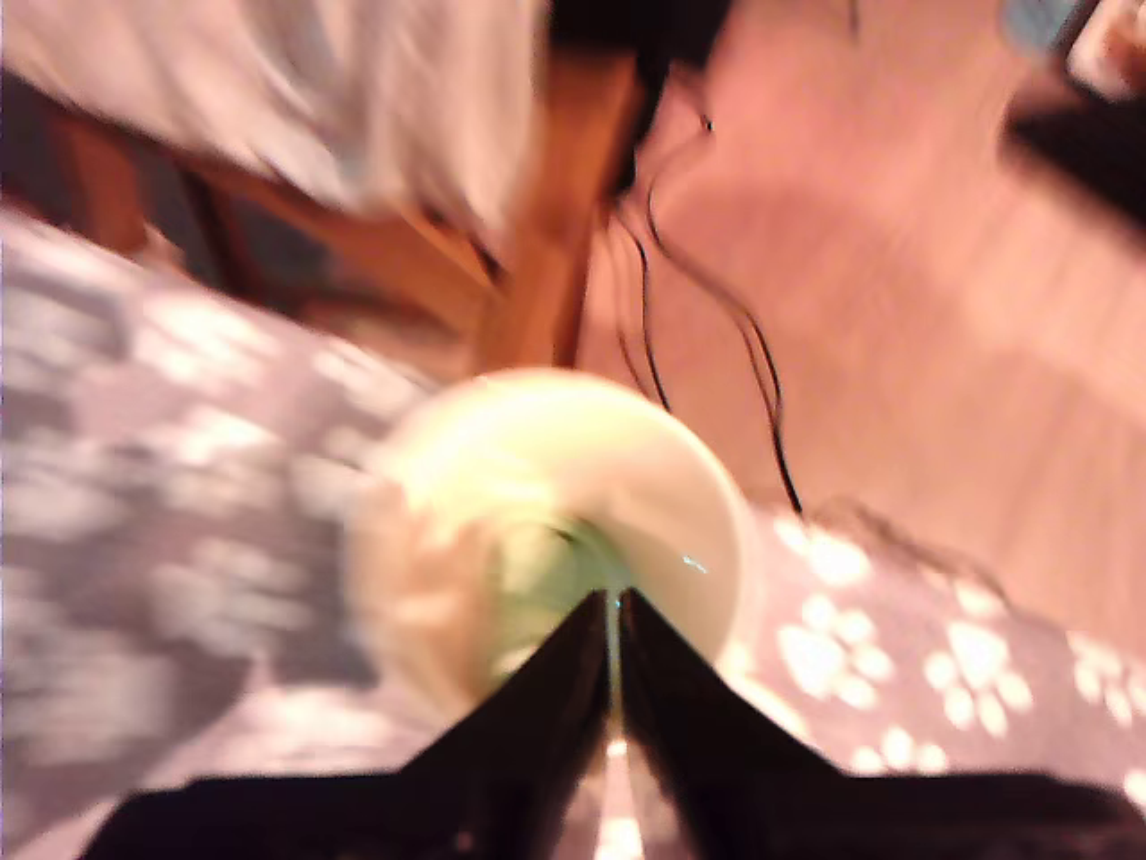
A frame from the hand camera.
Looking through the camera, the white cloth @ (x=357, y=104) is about 36.6 cm away.
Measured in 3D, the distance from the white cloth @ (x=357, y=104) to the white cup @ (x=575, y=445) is 24.6 cm.
